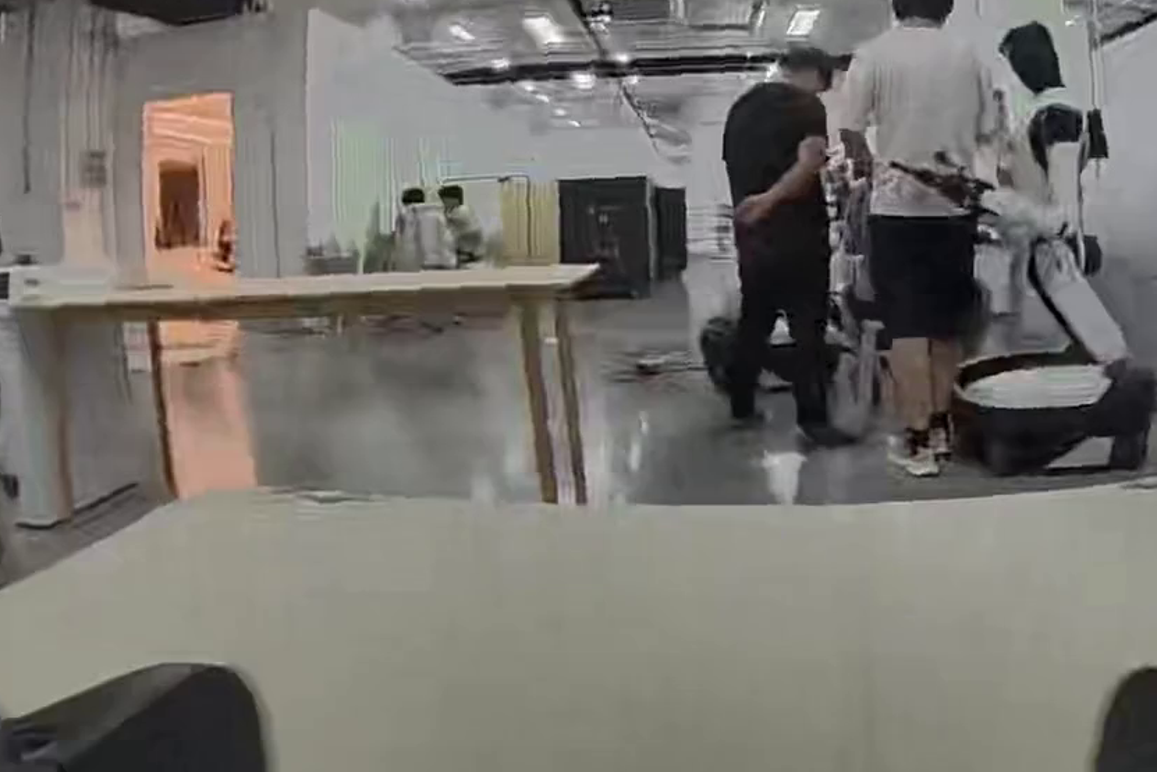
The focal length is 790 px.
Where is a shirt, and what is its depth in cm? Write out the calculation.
Pixel: (918, 89)
Edge pixels: (839, 117), (993, 120)
Apparent size = sqrt((993 - 839)^2 + (120 - 117)^2) = 154 px
Real size ≈ 54.7 cm
Depth = focal length * real size / apparent size = 790 * 54.7 / 154 = 280.6 cm
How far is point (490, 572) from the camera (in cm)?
91.3
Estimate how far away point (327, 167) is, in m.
6.859
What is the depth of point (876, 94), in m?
2.683
